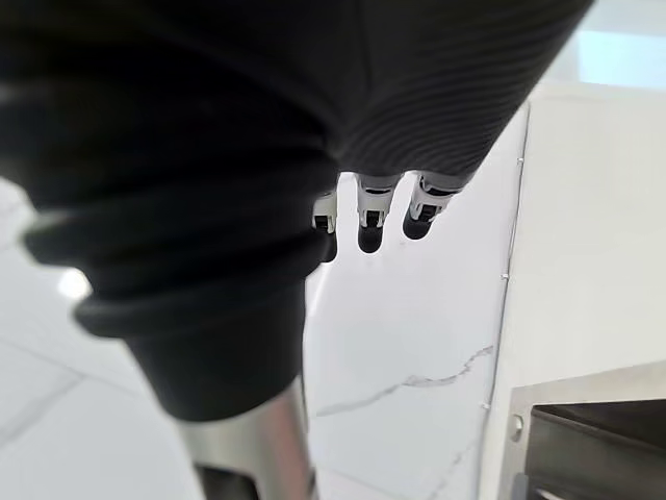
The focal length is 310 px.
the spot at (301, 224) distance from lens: 6.4cm
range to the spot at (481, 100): 6.7cm
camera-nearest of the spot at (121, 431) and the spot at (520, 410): The spot at (520, 410)
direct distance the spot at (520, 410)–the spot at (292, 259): 39.8cm
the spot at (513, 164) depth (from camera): 57.7cm
